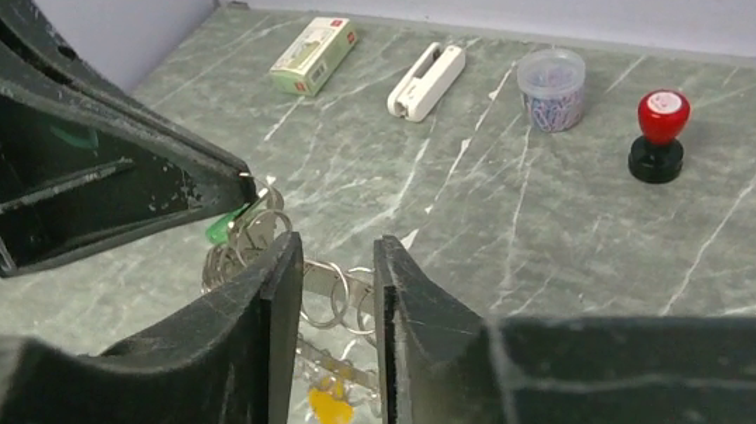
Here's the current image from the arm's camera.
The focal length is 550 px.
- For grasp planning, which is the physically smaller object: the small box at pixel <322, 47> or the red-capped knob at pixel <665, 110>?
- The red-capped knob.
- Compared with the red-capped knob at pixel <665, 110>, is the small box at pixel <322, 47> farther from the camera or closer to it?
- Farther.
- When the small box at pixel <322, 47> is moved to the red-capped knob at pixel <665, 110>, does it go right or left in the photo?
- Right.
